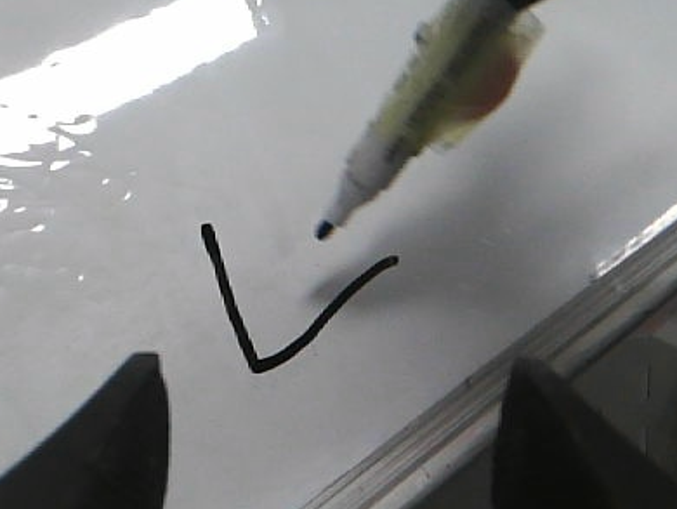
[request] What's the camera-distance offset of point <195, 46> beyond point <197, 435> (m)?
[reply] 0.041 meters.
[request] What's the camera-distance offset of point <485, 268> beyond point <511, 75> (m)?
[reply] 0.069 meters.
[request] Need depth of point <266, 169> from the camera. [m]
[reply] 0.276 meters.
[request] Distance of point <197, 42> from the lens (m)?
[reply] 0.283 meters.
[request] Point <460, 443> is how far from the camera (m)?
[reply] 0.262 meters.
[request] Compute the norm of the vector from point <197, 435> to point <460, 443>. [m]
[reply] 0.078 meters.
